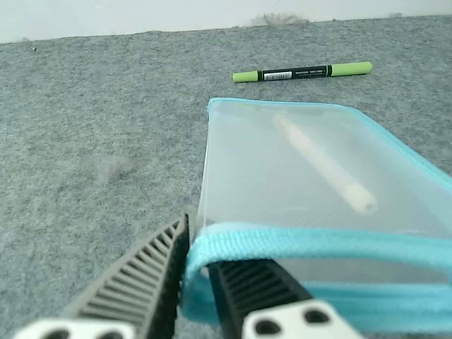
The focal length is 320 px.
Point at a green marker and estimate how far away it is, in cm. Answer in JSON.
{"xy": [304, 70], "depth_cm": 32.4}
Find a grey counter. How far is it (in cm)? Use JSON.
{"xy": [92, 156], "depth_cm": 27.0}
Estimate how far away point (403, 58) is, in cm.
34.5
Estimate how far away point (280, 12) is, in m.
0.396
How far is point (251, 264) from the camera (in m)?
0.101
